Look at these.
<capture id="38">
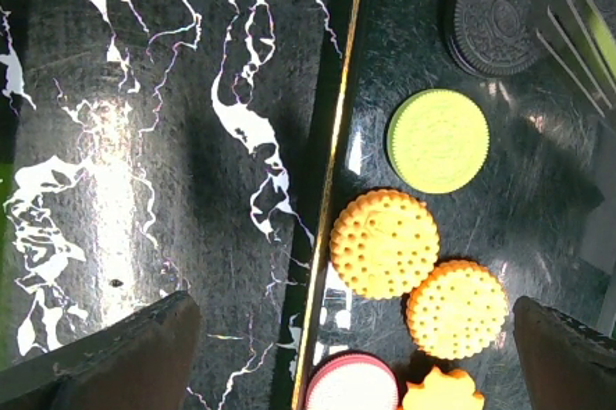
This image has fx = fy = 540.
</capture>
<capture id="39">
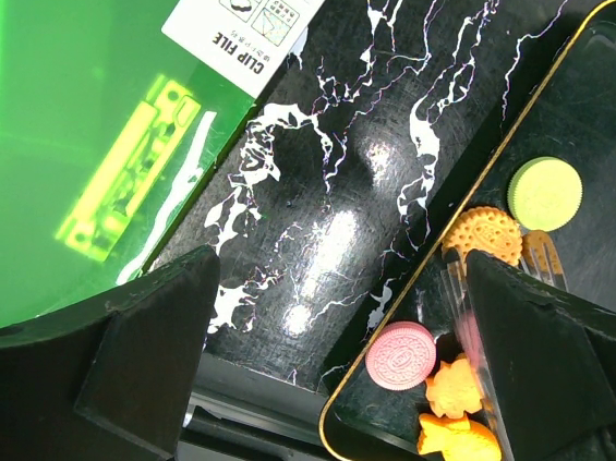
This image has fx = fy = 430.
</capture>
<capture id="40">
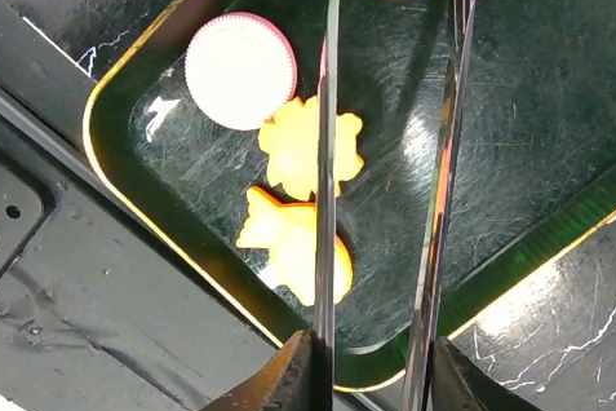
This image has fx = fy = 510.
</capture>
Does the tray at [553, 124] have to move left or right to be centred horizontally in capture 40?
left
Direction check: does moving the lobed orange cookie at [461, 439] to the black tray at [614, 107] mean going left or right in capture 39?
right
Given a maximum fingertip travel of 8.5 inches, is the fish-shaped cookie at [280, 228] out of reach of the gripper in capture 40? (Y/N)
N
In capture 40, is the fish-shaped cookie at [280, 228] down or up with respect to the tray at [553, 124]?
down
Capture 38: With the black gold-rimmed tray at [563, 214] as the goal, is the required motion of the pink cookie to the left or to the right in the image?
right
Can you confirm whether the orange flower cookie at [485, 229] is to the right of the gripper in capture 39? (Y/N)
Y
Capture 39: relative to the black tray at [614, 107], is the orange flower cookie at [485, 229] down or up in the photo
down
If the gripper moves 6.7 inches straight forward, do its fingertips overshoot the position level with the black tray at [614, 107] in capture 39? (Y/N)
Y
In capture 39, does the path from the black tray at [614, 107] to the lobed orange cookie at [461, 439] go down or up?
down
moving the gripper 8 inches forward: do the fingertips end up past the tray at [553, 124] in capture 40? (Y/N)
Y
